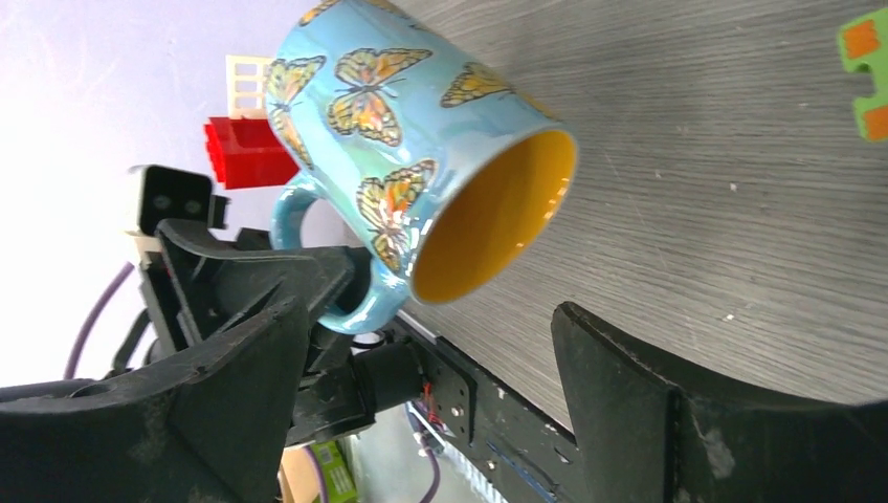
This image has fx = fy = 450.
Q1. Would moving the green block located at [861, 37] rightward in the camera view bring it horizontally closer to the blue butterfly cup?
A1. no

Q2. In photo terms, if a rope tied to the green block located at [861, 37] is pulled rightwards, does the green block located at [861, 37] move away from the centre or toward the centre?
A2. away from the centre

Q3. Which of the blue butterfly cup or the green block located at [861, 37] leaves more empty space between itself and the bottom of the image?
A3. the green block

